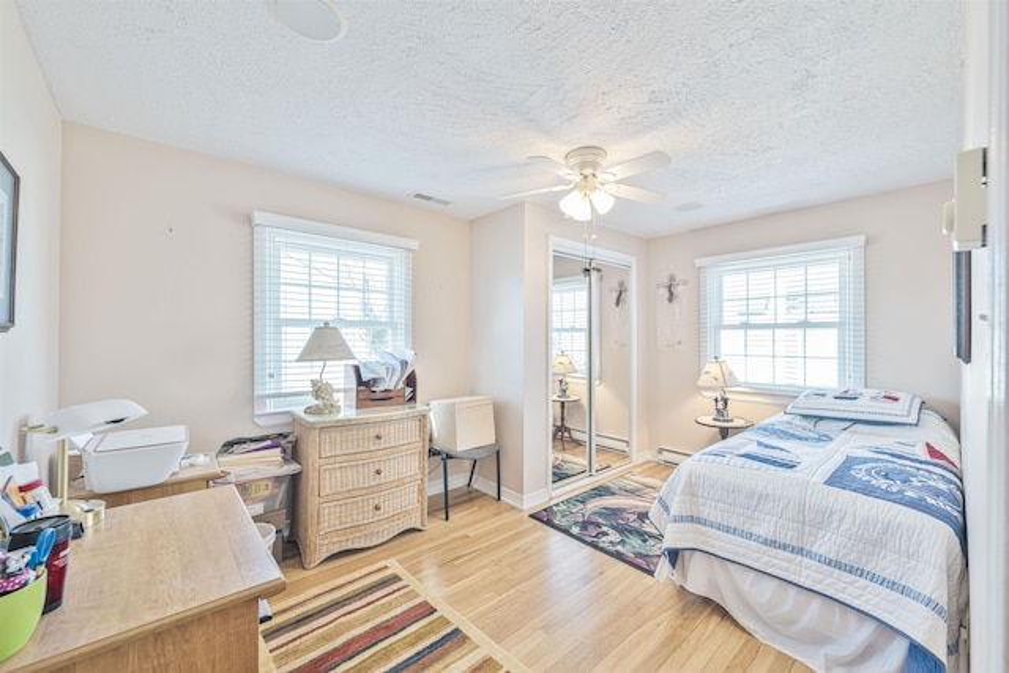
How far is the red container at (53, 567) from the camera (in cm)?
89.2
